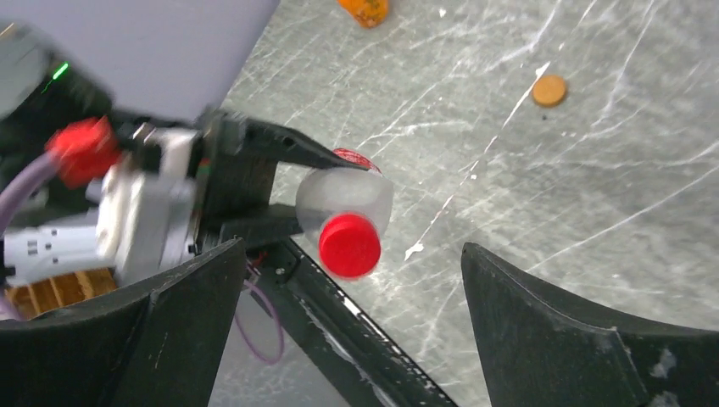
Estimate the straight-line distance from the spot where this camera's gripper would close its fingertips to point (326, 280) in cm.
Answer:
45.7

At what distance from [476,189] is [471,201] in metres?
0.017

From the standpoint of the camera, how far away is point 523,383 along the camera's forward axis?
8.7 cm

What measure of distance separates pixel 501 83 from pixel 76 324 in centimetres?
53.2

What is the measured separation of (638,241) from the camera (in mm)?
414

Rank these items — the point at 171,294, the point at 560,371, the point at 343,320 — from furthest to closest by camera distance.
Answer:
the point at 343,320 → the point at 171,294 → the point at 560,371

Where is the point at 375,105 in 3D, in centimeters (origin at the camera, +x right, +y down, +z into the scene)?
(1.5, -15.4, 59.0)

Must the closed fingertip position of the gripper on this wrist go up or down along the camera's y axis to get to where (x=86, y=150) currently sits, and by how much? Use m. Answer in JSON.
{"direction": "up", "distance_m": 0.039}

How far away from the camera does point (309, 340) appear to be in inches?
23.13

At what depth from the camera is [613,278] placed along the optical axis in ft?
1.380

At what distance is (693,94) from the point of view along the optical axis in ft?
1.337

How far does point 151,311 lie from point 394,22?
60.5cm

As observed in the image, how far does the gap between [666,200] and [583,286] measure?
131mm

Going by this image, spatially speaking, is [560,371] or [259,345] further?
[259,345]

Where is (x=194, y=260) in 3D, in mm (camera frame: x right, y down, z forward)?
(-54, 19, 116)

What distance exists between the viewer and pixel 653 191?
1.356ft

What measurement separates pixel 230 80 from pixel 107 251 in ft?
2.264

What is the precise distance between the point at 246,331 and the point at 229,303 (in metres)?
0.575

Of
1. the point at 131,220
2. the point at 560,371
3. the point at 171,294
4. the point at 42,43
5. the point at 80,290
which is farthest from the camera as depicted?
the point at 80,290

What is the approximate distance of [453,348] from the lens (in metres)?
0.491

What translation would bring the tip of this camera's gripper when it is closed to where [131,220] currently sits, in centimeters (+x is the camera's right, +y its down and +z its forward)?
(-9.1, -1.1, 0.1)

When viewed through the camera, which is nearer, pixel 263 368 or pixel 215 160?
pixel 215 160

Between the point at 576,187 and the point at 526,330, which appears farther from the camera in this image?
the point at 576,187

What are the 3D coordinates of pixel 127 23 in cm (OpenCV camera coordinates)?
(-37.6, -28.1, 57.4)

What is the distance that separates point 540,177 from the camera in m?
0.468

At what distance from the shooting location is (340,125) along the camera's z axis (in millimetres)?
616

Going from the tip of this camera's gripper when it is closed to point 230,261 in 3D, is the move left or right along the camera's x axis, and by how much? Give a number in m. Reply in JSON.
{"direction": "left", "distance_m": 0.043}
